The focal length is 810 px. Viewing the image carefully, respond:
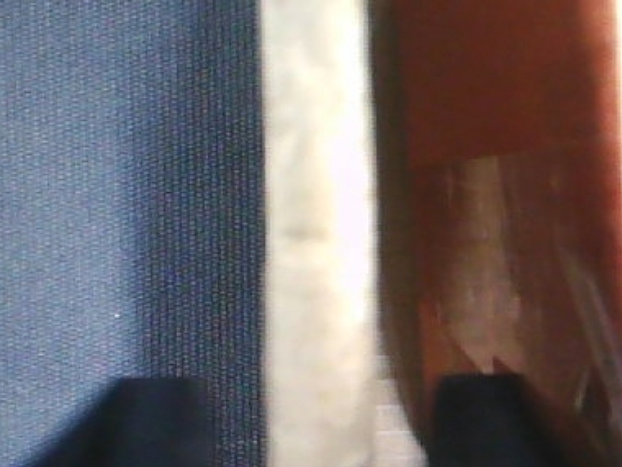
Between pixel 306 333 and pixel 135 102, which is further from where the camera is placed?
pixel 135 102

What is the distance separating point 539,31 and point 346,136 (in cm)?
5.6

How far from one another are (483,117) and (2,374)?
0.176m

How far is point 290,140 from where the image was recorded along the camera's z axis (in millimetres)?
83

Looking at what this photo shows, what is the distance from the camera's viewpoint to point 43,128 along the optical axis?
254mm

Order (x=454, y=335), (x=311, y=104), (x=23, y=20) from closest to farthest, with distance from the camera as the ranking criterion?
(x=311, y=104) < (x=454, y=335) < (x=23, y=20)

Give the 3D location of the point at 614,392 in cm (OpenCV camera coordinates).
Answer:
(3.9, 2.0, 10.5)

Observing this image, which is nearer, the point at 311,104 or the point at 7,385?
the point at 311,104

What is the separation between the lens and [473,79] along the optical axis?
0.516ft

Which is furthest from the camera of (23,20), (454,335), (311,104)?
(23,20)

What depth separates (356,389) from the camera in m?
0.084

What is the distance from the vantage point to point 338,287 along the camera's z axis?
0.084 metres

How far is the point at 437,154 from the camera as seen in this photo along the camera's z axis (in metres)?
0.194

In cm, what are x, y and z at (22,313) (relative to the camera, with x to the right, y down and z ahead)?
(-9.1, 2.5, 25.4)

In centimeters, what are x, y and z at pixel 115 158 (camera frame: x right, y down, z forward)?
(-6.2, -2.4, 25.6)

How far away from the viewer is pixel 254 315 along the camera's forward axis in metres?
0.257

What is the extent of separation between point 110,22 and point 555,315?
182mm

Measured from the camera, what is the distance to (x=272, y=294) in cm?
8.4

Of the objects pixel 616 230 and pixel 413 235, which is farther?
pixel 413 235

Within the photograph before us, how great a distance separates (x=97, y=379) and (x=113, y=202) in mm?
56

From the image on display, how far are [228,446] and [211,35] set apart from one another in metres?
0.128

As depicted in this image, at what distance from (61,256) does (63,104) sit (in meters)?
0.048

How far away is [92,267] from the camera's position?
0.842 feet
